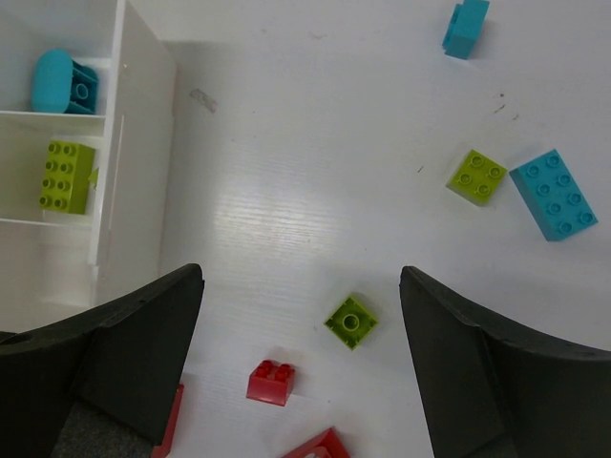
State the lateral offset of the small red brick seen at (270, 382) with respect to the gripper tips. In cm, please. 2.8 to the left
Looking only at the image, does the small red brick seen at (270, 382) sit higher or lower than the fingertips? lower
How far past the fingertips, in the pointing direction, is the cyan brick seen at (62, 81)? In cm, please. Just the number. 22.3
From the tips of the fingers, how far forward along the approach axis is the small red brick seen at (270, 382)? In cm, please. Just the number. 1.3
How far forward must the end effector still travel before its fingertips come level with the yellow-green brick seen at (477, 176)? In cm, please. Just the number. 13.5
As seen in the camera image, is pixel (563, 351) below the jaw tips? yes
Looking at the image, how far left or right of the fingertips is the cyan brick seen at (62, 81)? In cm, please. 21.6 to the left
